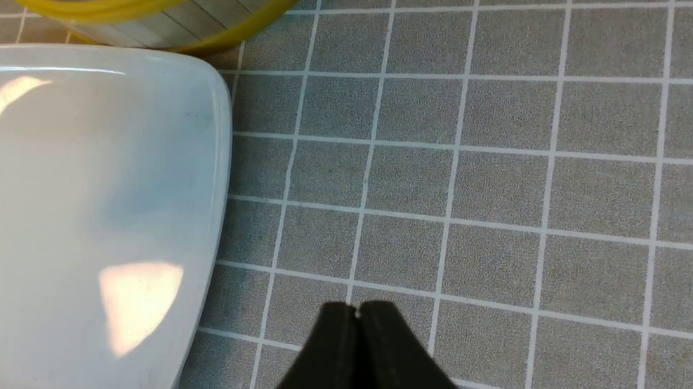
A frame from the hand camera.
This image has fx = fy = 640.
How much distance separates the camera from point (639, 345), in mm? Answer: Around 293 mm.
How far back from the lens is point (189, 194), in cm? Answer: Around 39.1 cm.
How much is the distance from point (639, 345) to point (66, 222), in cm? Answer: 34.9 cm or so.
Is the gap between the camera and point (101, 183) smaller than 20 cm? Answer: No.
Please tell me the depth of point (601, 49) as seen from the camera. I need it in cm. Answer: Close to 32.7 cm.
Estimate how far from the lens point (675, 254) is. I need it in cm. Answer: 29.5 cm, roughly.
